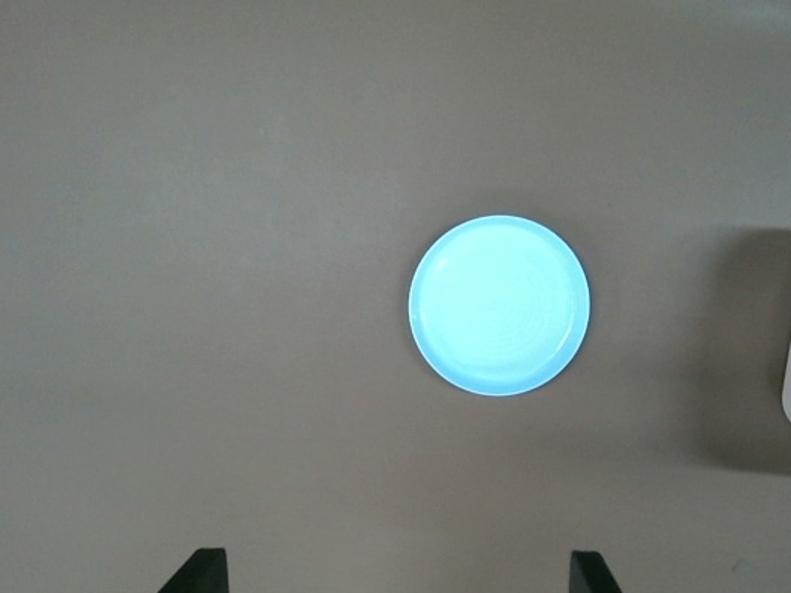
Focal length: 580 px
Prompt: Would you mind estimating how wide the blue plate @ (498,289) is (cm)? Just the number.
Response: 18.6

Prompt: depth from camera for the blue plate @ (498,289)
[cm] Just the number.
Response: 60.5

